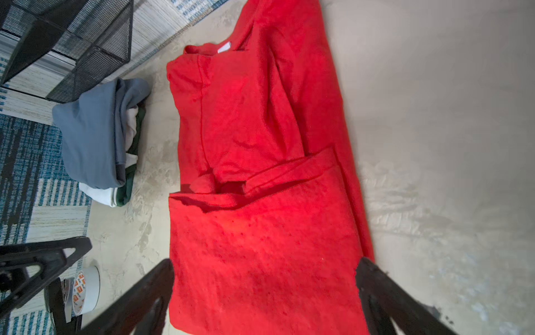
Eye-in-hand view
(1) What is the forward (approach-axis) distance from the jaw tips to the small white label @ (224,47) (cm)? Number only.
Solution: 29.4
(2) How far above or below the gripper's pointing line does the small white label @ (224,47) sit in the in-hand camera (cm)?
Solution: up 11.0
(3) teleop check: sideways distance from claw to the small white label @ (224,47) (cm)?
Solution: left 6.1
